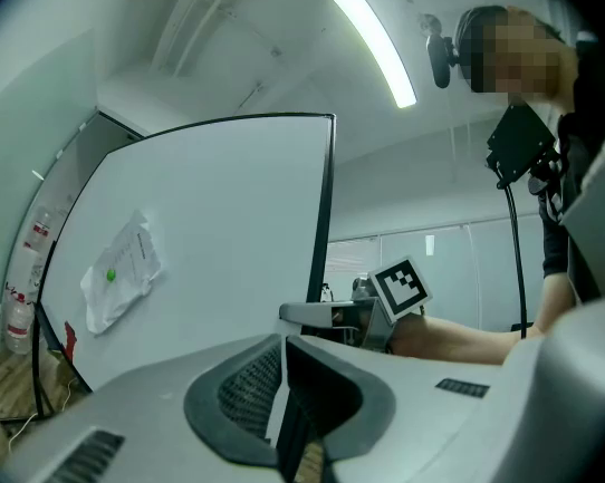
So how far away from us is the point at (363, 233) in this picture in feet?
8.0 feet
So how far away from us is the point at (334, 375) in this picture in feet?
0.2 feet
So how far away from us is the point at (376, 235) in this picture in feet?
7.5 feet
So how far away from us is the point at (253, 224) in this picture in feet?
0.9 feet
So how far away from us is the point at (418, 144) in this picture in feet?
7.2 feet
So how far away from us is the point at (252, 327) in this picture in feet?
0.7 feet
